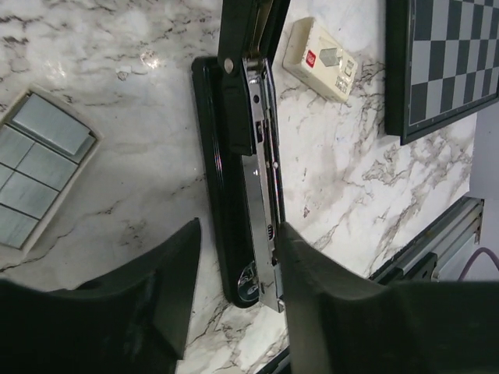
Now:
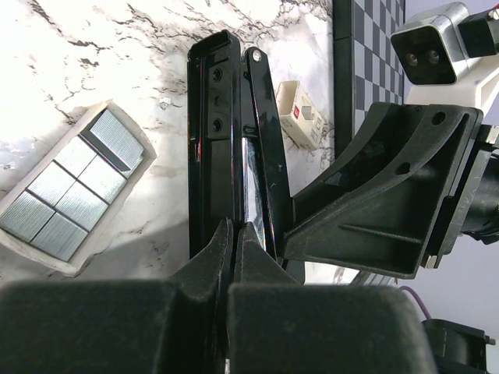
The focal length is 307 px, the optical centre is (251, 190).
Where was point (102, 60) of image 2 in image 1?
[31, 35]
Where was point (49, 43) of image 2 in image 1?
out of view
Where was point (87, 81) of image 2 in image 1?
[17, 62]
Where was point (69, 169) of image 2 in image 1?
[3, 161]
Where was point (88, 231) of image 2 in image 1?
[38, 219]
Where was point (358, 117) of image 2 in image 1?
[416, 50]
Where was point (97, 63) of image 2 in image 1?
[25, 40]
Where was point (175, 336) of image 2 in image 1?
on the gripper
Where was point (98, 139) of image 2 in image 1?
[26, 128]
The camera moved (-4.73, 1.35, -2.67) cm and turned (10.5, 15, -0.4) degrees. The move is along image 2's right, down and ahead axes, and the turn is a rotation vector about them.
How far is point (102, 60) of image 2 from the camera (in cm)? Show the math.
Match in image 1: (31, 35)
Lens distortion: small
Corrected for the turn = (31, 35) rotated by (-10.5, -15, 0.4) degrees = (-93, 68)
Shift in x = -93 - 102 = -195 px
Pixels from centre = -93 - 251 = -344 px
Depth = (focal length * move right - pixels from centre * move ahead) / shift = (307 * (-4.73) - (-344) * (-2.67)) / (-195) = (-1452.11 - 918.48) / (-195) = -2370.59 / (-195) = 12.2 cm
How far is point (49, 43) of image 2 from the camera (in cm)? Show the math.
Match in image 1: out of view, so can't triangulate
Depth ~ 10.5 cm
